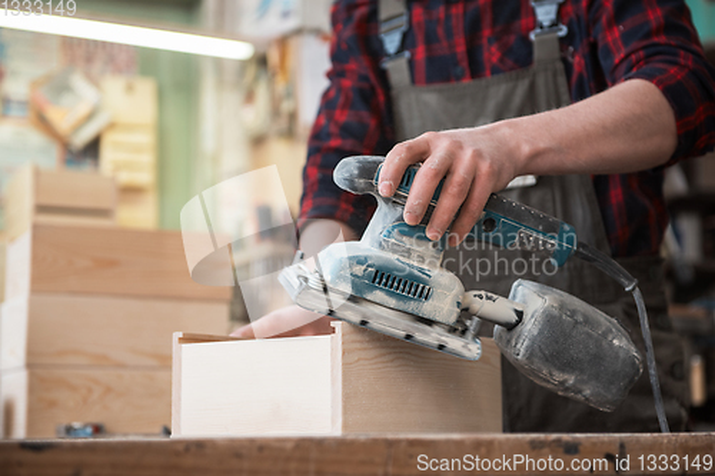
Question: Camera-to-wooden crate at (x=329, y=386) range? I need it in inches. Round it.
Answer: 36 inches

